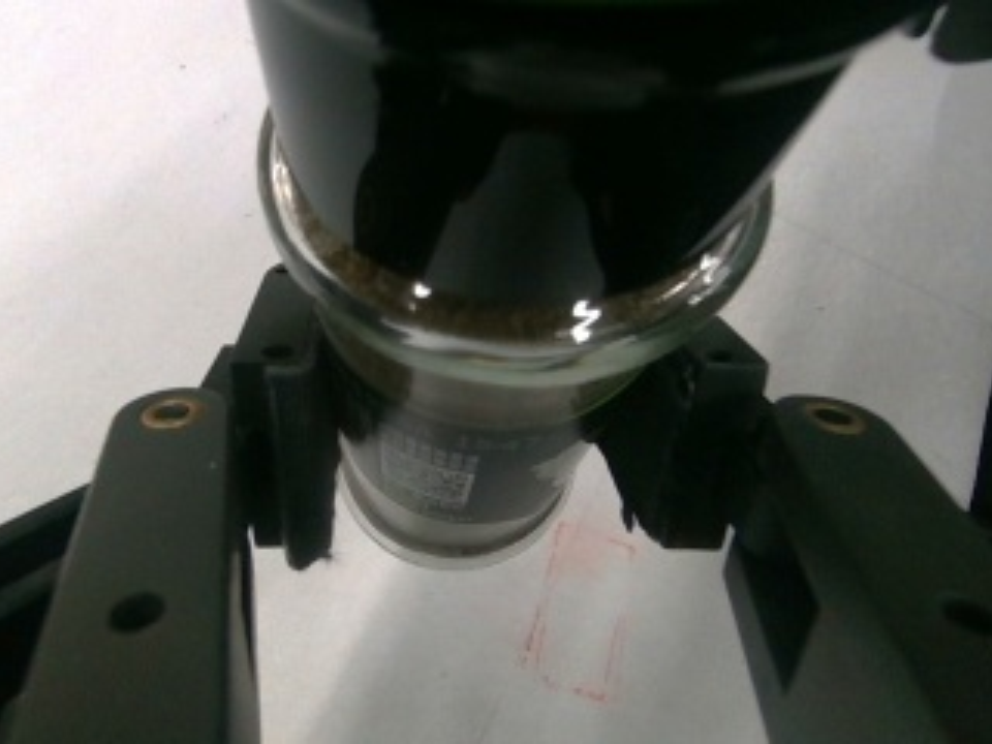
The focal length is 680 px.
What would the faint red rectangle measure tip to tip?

Around 4.5 cm.

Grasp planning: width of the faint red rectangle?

Around 2.4 cm.

